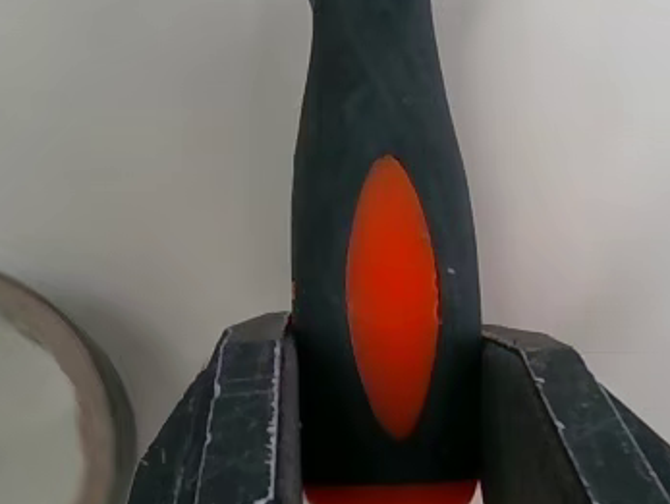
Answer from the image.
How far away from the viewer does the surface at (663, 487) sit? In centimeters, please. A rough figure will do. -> 6 centimeters
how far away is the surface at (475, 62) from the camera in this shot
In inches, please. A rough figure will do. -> 5 inches
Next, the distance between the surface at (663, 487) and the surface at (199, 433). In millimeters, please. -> 42 millimeters
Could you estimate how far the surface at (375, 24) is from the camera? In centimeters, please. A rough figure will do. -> 10 centimeters
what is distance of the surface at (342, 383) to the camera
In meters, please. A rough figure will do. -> 0.09 meters
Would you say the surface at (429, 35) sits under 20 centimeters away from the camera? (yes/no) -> Yes
